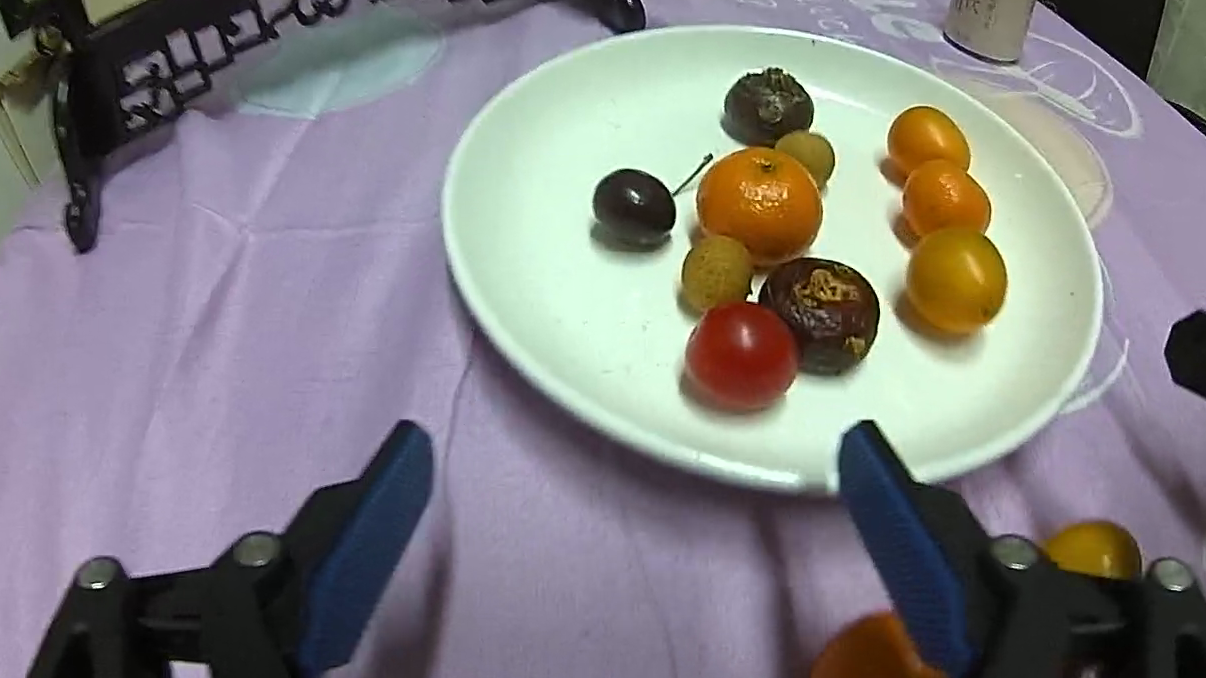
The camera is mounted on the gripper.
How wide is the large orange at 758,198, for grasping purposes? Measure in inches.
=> Around 1.7 inches.
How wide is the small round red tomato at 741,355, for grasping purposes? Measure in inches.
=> Around 1.3 inches.
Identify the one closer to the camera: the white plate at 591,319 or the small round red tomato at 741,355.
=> The small round red tomato.
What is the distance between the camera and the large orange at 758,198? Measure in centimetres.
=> Around 20.5 centimetres.
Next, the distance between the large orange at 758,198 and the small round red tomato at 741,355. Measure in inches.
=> Around 2.5 inches.
